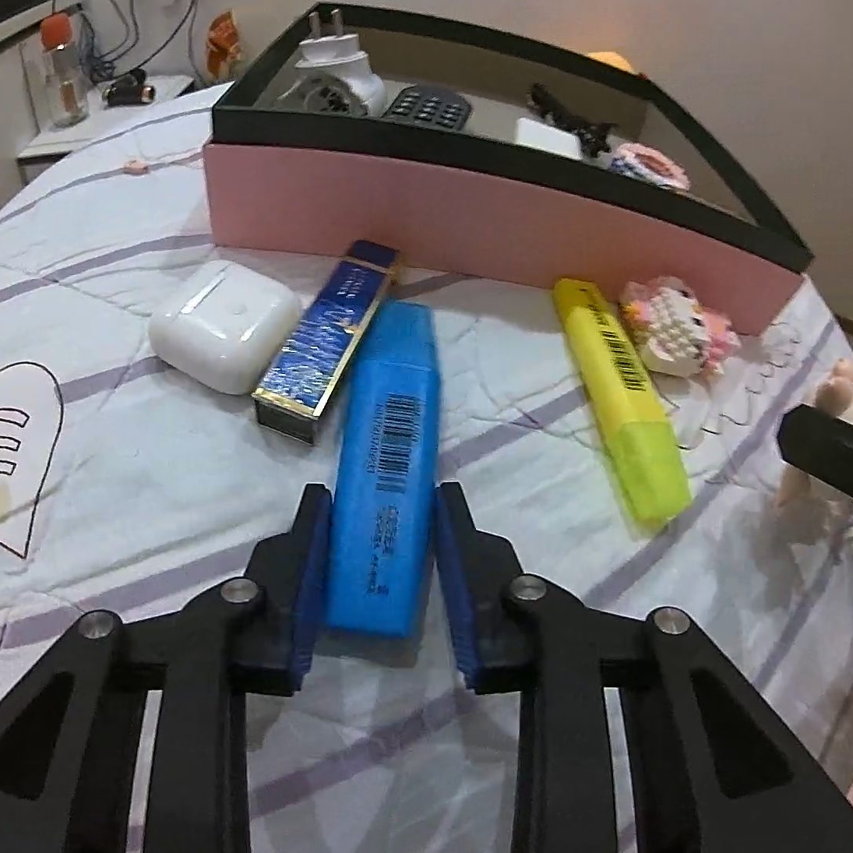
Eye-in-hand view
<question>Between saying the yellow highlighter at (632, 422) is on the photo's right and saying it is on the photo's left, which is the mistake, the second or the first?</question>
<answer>the second</answer>
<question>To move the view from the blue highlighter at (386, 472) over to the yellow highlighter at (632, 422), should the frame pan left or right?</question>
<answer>right</answer>
